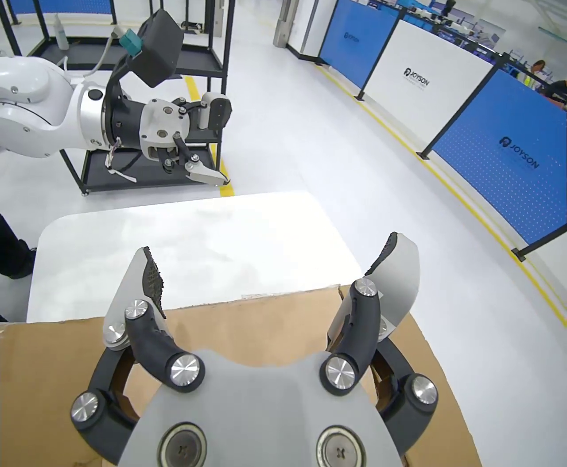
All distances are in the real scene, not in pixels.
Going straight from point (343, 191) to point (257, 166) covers 0.74 metres.
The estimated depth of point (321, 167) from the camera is 1.86 metres.
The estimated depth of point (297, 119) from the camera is 2.28 metres.
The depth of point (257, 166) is 1.69 metres.
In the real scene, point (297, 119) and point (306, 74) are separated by 1.58 metres, point to point.
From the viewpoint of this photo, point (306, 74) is 3.19 metres away.
